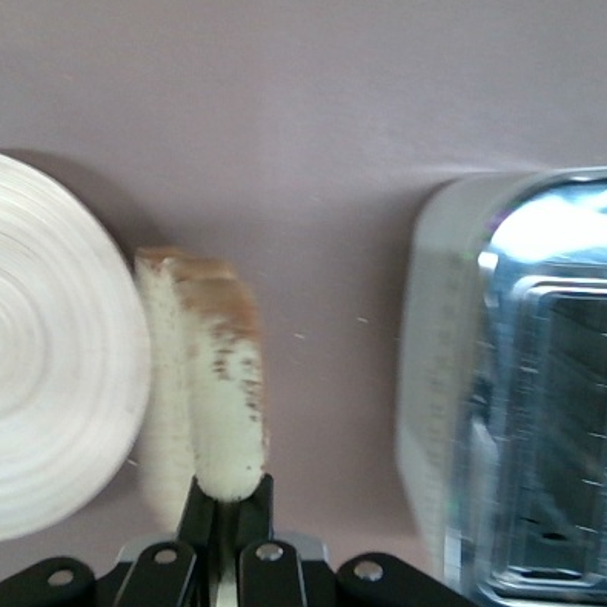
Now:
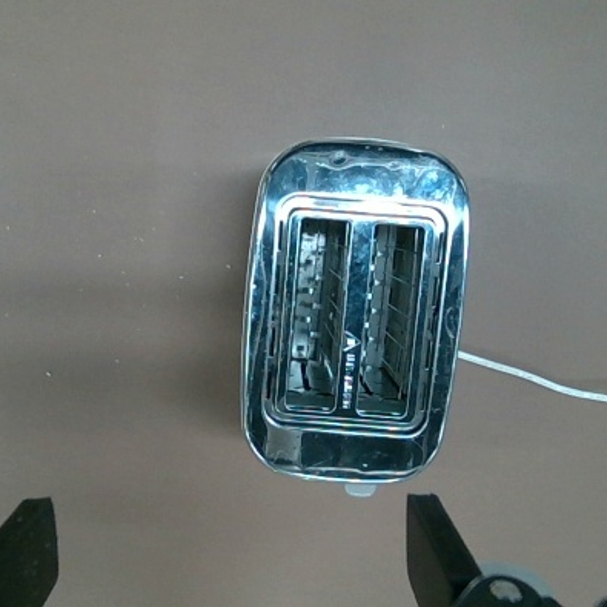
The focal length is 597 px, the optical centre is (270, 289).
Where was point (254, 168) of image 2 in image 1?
[398, 187]
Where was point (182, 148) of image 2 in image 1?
[297, 165]
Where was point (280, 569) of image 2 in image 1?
out of view
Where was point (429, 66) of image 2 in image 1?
out of view
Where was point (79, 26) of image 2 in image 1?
[151, 6]
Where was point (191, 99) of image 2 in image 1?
[307, 97]
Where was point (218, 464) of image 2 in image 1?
hidden
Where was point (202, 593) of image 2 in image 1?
out of view
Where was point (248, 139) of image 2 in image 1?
[387, 148]
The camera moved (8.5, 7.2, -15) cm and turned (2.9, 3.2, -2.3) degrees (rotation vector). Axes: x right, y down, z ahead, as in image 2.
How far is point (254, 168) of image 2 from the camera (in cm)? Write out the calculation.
Match in image 1: (398, 187)
Lens distortion: small
Corrected for the turn = (398, 187) rotated by (-2.9, -3.2, 2.3) degrees = (366, 223)
Shift in x = 366 - 254 = 112 px
Pixels from centre = 366 - 270 = 96 px
Depth = (focal length * move right - pixels from centre * move ahead) / shift = (597 * 8.5 - 96 * (-15)) / 112 = (5074.5 - (-1440)) / 112 = 6514.5 / 112 = 58.2 cm
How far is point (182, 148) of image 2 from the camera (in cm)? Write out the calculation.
Match in image 1: (297, 165)
Lens distortion: small
Corrected for the turn = (297, 165) rotated by (-2.9, -3.2, 2.3) degrees = (268, 197)
Shift in x = 268 - 182 = 86 px
Pixels from centre = 268 - 270 = -2 px
Depth = (focal length * move right - pixels from centre * move ahead) / shift = (597 * 8.5 - (-2) * (-15)) / 86 = (5074.5 - 30) / 86 = 5044.5 / 86 = 58.7 cm
